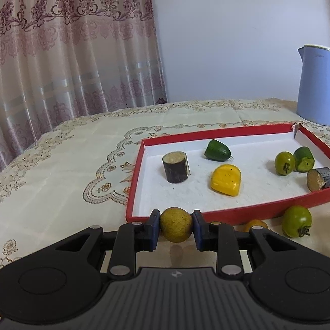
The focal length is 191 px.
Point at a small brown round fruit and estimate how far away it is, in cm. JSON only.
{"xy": [176, 225], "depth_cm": 12.1}
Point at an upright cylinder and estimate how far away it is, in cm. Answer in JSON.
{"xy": [175, 167], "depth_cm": 25.5}
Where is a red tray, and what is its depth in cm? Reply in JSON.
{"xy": [254, 216], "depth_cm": 18.4}
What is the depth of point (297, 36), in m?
0.805
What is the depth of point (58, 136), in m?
0.543
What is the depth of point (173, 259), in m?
0.172
